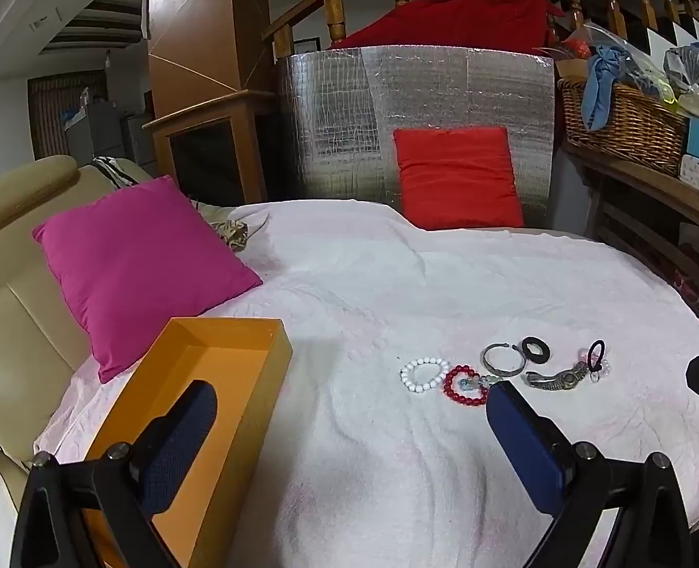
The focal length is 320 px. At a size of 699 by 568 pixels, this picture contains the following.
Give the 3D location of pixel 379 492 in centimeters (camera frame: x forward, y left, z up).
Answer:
(26.4, -3.0, -20.7)

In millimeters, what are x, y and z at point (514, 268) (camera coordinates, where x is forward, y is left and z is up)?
(607, -349, 34)

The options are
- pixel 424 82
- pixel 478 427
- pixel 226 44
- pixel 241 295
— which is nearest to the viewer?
pixel 478 427

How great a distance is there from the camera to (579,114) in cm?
65.9

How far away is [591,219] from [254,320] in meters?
1.38

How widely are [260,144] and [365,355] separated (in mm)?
878

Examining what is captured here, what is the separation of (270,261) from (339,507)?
0.60m

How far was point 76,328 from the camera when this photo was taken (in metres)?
0.44

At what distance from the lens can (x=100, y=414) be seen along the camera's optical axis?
0.36 metres

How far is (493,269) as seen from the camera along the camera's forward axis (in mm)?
612

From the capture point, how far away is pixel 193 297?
550mm

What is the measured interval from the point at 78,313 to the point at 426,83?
1190 mm

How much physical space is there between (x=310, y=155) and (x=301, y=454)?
3.552ft

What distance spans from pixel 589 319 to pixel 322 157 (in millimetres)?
1036

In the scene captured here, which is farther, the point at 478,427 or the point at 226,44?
the point at 226,44

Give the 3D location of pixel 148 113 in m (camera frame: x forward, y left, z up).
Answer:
(3.637, 3.076, 2.646)

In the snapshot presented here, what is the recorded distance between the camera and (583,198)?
1049mm

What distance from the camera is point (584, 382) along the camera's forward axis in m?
0.33

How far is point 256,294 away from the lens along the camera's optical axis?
62.6 cm

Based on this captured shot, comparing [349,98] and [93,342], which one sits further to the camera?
[349,98]

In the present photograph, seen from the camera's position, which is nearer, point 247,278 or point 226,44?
point 247,278

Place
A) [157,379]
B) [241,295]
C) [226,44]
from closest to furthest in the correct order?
[157,379] → [241,295] → [226,44]

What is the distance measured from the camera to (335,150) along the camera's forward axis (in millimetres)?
1126
